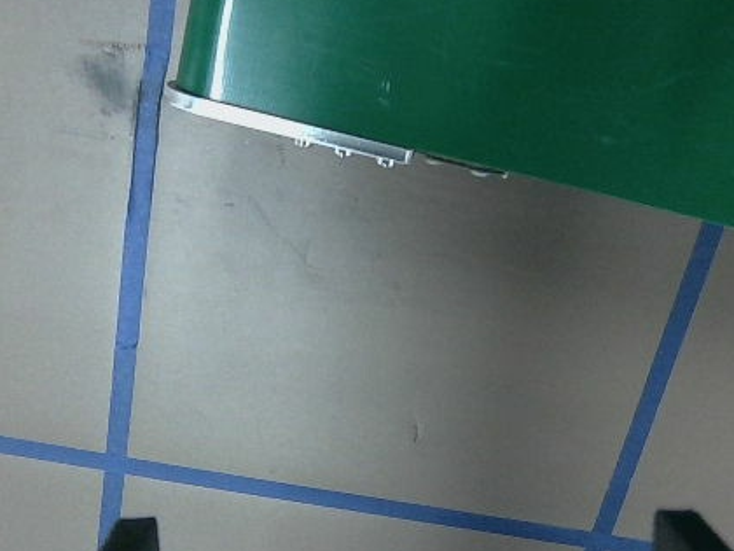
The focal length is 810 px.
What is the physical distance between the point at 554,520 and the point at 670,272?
137 mm

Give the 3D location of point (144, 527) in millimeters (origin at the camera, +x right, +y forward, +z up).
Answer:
(-39, 141, -44)

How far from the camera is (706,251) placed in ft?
1.15

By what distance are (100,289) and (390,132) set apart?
16.7cm

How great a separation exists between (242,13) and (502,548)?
29.2cm

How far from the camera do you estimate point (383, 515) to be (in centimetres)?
40.2

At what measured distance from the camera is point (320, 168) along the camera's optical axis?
0.33 meters

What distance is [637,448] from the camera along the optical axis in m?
0.39

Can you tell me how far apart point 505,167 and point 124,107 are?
160mm

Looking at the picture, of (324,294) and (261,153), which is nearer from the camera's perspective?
(261,153)

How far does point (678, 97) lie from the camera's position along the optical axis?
25.4 centimetres

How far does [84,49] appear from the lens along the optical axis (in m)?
0.31

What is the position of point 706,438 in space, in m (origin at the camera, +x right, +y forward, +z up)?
(0.159, 0.387, -0.076)

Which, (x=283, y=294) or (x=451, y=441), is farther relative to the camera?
(x=451, y=441)

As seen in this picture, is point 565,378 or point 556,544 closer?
point 565,378

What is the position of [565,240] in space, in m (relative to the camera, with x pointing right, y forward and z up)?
(0.085, 0.348, 0.015)

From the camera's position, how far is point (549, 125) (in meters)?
0.26

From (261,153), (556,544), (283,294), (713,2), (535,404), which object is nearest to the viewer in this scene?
(713,2)

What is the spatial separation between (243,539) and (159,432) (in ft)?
0.24

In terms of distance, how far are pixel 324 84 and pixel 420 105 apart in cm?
3.1

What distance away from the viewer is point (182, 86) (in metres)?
0.25

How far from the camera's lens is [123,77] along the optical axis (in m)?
0.32

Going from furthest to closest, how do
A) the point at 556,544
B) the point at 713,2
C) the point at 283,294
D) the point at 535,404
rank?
the point at 556,544, the point at 535,404, the point at 283,294, the point at 713,2
